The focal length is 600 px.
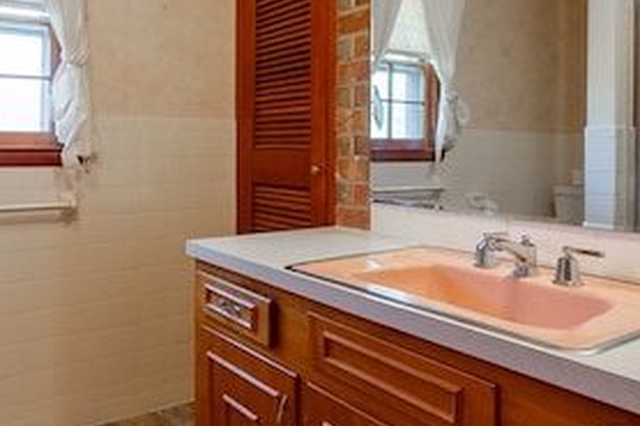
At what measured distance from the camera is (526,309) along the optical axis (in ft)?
4.87

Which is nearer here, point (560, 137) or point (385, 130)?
point (560, 137)

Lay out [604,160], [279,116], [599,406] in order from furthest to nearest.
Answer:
[279,116], [604,160], [599,406]

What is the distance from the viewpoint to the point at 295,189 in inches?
94.1

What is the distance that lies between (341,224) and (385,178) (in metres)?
0.28

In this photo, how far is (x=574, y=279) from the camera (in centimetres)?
141

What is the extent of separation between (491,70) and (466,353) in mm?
941

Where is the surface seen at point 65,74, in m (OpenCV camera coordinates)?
(-0.97, -0.53, 2.14)

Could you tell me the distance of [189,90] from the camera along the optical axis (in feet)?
8.38

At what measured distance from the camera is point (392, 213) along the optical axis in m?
2.00

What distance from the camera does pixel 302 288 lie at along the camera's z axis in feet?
4.59

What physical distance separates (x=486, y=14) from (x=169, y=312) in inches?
68.7

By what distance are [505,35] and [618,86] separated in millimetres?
349

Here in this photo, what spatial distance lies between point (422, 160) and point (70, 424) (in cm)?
171

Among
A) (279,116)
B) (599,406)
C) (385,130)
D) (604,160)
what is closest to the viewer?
(599,406)

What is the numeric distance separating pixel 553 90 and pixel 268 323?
3.05 feet

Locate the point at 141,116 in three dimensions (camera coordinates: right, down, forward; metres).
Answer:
(-0.76, -0.41, 2.42)

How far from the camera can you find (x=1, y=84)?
212 centimetres

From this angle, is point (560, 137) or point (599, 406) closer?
point (599, 406)

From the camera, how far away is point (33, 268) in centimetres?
222

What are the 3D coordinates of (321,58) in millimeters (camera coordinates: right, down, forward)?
(-7, -584, 2199)

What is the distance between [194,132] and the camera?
8.51 ft

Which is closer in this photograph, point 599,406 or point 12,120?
point 599,406
